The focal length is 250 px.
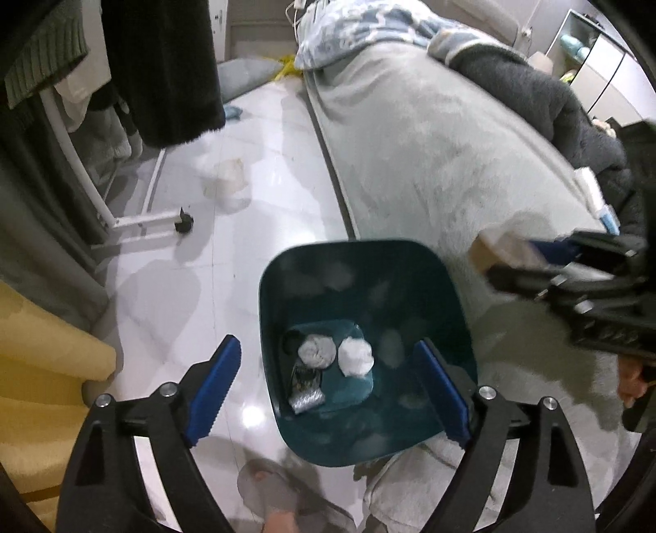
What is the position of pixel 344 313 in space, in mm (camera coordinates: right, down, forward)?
(36, 80, 484)

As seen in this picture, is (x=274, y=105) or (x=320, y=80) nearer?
(x=320, y=80)

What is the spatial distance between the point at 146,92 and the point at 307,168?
54.9 centimetres

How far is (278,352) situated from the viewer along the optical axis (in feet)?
1.502

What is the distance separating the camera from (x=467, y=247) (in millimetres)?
242

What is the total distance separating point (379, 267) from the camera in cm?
33.0

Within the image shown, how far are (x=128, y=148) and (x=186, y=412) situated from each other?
616mm

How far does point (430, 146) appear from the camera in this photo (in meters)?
0.282

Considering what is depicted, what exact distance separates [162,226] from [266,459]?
0.587m

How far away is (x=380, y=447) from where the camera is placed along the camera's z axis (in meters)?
0.199

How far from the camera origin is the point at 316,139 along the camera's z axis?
79.4 cm

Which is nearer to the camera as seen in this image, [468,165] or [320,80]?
[468,165]

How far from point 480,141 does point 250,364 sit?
0.524 metres

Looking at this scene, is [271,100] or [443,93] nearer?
[443,93]

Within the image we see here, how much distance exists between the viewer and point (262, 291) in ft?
0.756

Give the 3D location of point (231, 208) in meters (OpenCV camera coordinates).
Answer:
(-0.242, -0.162, 0.600)

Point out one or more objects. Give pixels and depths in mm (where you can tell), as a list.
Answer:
- bubble-wrap roll (306,400): 409 mm
- crumpled cup (230,181): 640 mm
- dark blanket (533,90)
- dark teal bin (361,250): 290 mm
- grey-green bed cover (431,144): 281 mm

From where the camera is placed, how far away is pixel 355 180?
1.630 ft
